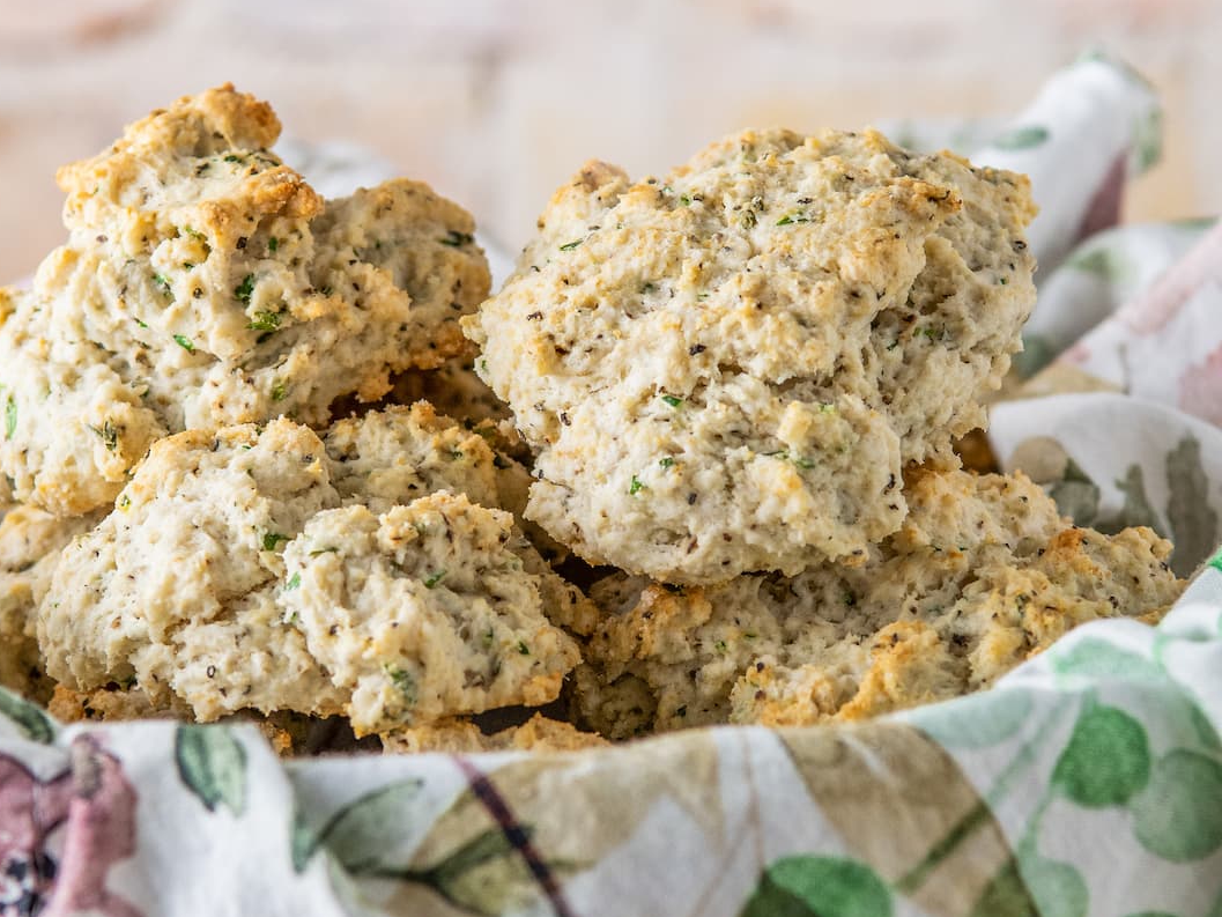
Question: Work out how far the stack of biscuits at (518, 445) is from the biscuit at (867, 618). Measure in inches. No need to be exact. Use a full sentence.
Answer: The distance of the stack of biscuits at (518, 445) from the biscuit at (867, 618) is about 2 inches.

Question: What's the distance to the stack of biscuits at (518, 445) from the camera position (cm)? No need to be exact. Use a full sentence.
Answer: Relative to the camera, the stack of biscuits at (518, 445) sits at a depth of 39 centimetres.

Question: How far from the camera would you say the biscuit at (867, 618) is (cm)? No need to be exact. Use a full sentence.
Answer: The distance from the camera to the biscuit at (867, 618) is 36 centimetres.

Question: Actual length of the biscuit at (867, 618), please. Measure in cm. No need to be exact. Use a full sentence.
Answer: The estimate for the length of the biscuit at (867, 618) is 7 centimetres.

